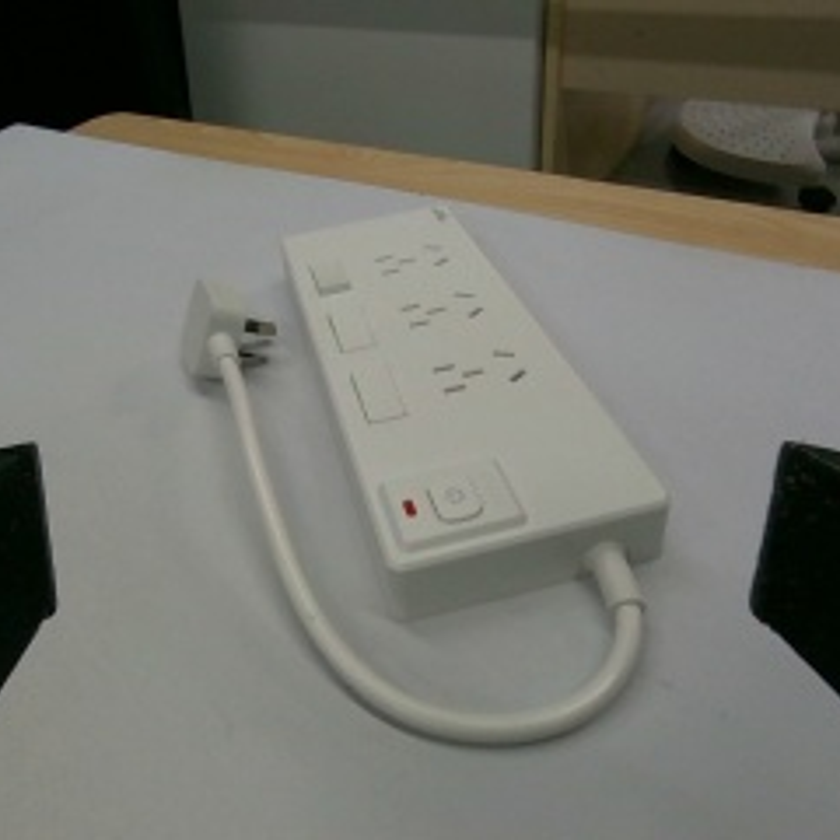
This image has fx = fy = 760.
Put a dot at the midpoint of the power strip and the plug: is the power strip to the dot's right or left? Right.
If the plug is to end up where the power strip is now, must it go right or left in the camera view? Right.
